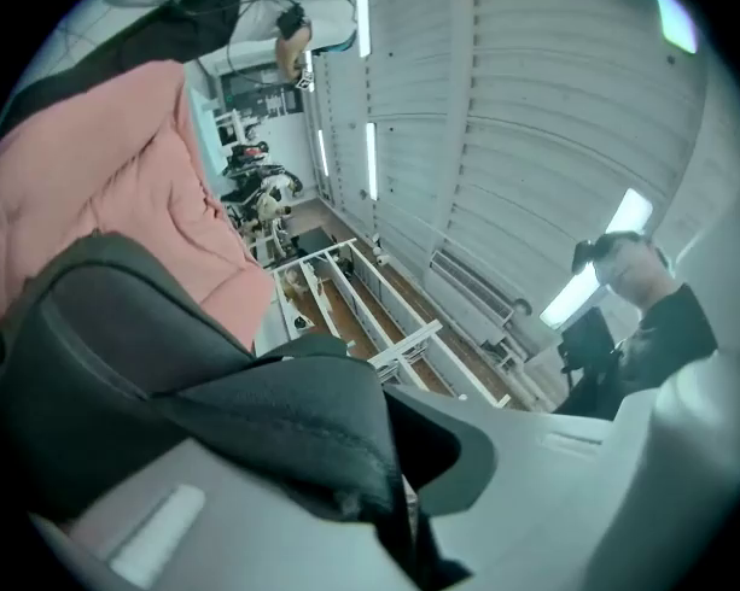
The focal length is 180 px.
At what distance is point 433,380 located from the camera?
2095mm

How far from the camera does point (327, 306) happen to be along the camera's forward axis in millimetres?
2489

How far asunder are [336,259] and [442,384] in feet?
7.74

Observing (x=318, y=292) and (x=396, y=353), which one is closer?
(x=396, y=353)

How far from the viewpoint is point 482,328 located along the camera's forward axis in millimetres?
2084

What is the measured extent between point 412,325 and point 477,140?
2.21 m

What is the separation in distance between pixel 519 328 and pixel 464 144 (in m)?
2.30

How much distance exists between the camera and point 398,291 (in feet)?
10.32

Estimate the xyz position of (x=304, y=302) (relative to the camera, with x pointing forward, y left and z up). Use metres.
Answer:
(2.995, 1.107, -0.113)

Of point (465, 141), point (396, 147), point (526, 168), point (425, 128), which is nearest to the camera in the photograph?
point (526, 168)

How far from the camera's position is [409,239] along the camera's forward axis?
10.847ft

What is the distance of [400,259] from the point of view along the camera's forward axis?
3.81 m

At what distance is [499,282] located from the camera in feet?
6.42

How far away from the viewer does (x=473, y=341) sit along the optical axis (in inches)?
89.77

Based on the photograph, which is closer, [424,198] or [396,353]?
[396,353]

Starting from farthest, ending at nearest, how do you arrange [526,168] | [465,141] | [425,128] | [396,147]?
[396,147] → [425,128] → [465,141] → [526,168]

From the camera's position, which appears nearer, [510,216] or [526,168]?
[526,168]

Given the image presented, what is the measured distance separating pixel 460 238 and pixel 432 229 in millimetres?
397

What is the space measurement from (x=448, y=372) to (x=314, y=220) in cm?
496.0

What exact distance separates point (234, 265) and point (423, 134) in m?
2.73

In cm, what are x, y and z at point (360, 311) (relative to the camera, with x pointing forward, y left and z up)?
(241.3, 13.0, -21.8)

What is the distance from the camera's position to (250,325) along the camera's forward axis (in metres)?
0.47

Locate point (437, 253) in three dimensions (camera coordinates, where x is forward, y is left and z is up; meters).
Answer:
(2.424, -0.949, 0.588)
